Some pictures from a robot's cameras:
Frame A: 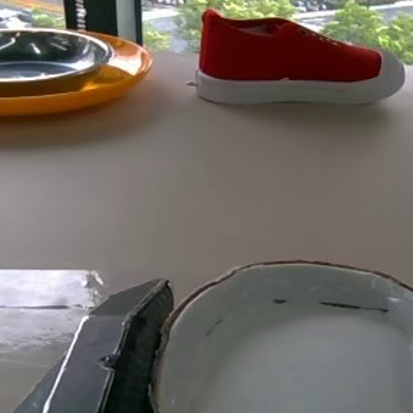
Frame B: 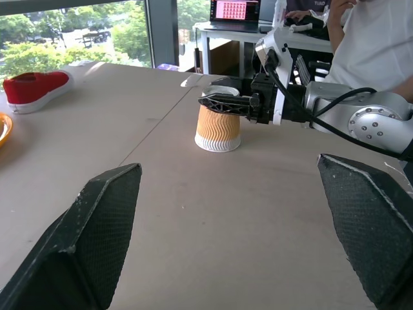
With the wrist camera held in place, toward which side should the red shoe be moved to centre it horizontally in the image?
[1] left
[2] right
2
